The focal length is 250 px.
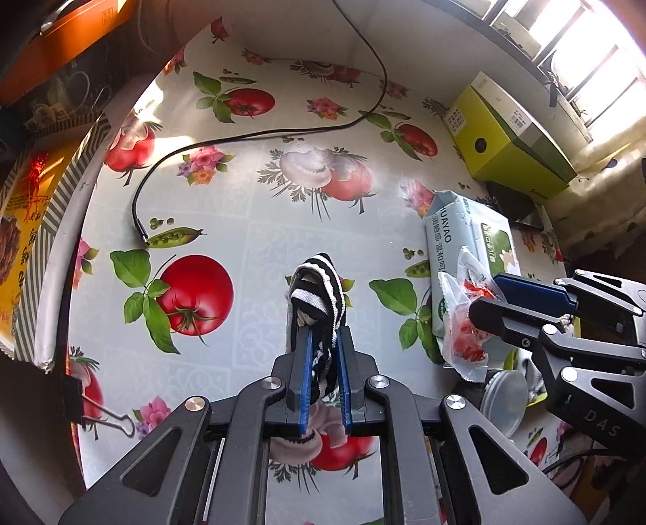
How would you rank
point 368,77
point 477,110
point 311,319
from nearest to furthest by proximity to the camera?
point 311,319
point 477,110
point 368,77

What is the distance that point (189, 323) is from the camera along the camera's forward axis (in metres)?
0.177

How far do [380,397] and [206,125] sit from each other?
1.018 feet

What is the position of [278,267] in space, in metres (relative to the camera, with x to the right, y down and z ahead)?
(-0.036, -0.003, 0.208)

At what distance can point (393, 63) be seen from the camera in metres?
0.303

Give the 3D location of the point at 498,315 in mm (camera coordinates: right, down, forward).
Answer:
(90, 23, 102)

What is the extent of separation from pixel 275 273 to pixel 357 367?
13.2 centimetres

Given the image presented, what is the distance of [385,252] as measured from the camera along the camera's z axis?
23.5 cm

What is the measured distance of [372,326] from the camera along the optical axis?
0.210m

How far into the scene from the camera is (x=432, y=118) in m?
0.352

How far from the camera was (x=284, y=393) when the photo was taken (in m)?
0.077

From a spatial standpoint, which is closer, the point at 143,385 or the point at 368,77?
the point at 143,385

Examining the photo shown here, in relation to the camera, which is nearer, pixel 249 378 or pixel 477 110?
pixel 249 378

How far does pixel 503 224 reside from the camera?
0.212 m

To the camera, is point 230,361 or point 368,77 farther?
point 368,77

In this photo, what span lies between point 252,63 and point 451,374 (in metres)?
0.508

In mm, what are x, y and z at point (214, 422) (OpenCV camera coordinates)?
(-34, 49, 64)

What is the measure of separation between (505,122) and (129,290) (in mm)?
491

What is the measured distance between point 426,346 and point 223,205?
9.17 inches

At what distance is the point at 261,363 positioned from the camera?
0.181 metres

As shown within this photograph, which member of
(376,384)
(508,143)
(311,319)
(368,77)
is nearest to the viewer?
(376,384)

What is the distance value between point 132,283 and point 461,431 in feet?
0.788

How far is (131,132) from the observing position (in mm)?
175
